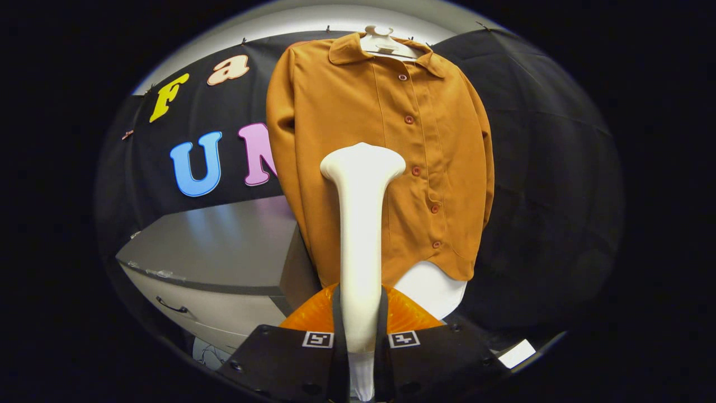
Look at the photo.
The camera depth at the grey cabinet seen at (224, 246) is 8 inches.
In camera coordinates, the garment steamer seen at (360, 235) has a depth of 5 inches.
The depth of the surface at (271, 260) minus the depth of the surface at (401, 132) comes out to -4 inches.
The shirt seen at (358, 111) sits 10 inches from the camera.
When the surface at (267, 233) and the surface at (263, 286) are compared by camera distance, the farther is the surface at (267, 233).
